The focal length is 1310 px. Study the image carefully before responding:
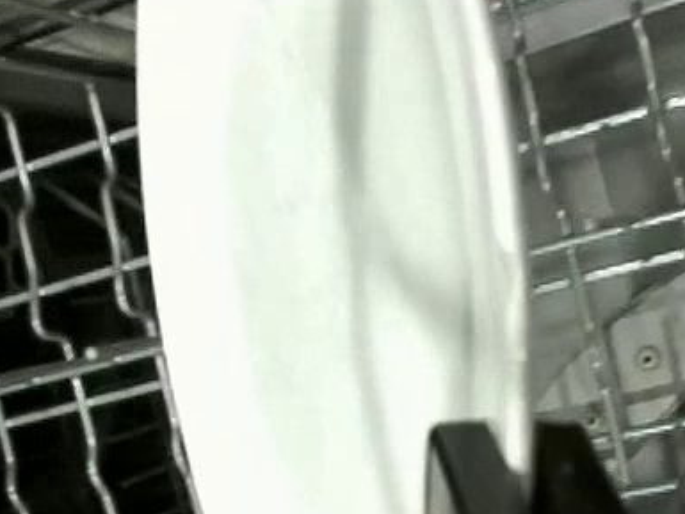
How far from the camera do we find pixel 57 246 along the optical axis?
0.55 metres

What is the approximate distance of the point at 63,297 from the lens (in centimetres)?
54.0

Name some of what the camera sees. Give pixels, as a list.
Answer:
- plate (321, 159)

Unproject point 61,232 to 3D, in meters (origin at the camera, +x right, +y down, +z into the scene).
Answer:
(-0.118, -0.010, 0.545)

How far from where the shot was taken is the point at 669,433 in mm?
492

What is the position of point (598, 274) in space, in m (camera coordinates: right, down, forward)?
(0.093, 0.007, 0.484)

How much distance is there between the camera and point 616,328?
49.5cm

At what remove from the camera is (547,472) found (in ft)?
0.52

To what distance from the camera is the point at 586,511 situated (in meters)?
0.15

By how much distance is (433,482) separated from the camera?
15.3cm

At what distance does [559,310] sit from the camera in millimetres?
505
